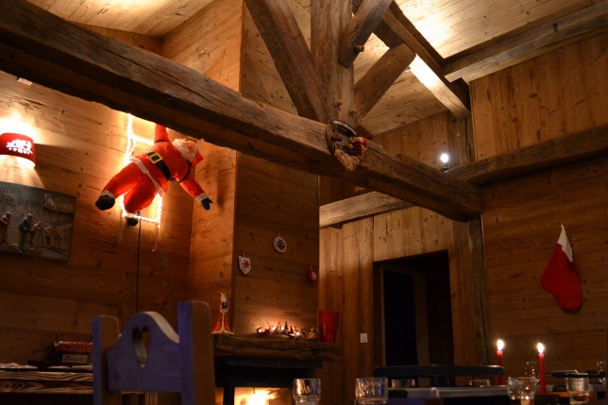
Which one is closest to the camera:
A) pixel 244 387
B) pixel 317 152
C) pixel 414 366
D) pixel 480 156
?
pixel 414 366

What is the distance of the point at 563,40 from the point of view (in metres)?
5.82

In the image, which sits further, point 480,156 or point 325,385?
point 325,385

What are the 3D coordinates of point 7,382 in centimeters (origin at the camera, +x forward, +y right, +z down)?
(354, -174, 105)

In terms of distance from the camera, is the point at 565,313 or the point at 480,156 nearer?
the point at 565,313

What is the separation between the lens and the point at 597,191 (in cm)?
534

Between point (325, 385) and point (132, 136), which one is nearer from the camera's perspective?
point (132, 136)

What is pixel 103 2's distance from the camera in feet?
17.4

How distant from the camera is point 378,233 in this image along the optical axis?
7.76 meters

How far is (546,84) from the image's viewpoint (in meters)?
5.98

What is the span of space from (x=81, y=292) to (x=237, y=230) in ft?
4.45

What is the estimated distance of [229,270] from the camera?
16.8 feet

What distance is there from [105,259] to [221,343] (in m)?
1.27

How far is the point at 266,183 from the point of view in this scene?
224 inches

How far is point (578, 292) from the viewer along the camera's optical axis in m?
5.24

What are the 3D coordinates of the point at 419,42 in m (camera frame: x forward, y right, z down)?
(6.23, 1.19, -1.64)

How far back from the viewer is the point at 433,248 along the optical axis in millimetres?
7138

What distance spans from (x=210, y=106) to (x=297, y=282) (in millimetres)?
2564

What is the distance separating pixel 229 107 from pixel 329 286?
4.76 meters

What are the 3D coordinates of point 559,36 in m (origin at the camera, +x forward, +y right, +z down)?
(5.68, 2.39, -1.55)

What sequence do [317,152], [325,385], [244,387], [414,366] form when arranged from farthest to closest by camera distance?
[325,385]
[244,387]
[317,152]
[414,366]

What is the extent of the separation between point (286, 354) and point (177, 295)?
3.78 ft

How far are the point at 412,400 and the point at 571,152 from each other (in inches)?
177
